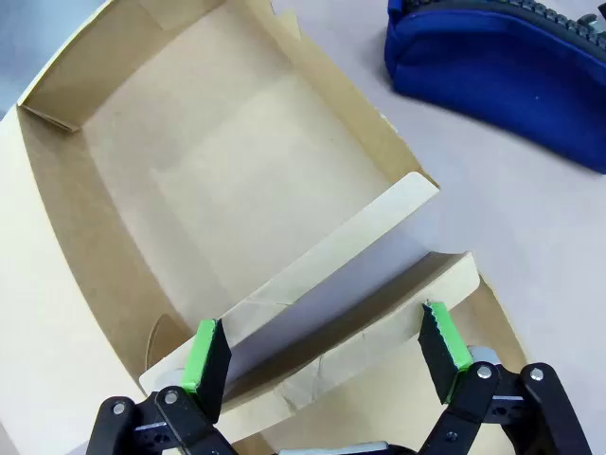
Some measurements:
which farther the point at (552, 427) vs the point at (315, 213) = the point at (315, 213)
depth to the box at (86, 228) = 21 cm
camera depth of the point at (188, 173) = 26 cm
the point at (299, 172) distance from viewpoint = 25 cm
camera range to the point at (381, 63) = 24 cm
the point at (375, 246) camera range = 24 cm
the point at (11, 285) camera range = 17 cm
